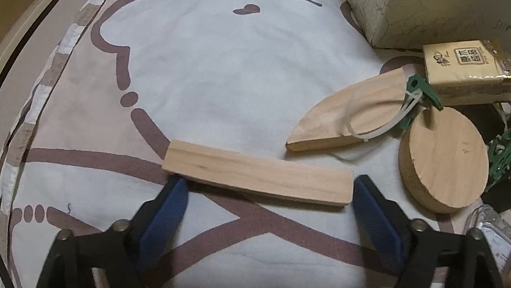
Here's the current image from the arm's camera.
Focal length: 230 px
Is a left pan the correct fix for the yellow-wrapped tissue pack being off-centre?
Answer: no
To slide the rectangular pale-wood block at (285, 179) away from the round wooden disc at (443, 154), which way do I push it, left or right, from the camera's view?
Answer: left
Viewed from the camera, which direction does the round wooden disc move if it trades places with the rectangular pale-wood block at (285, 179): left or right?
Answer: left
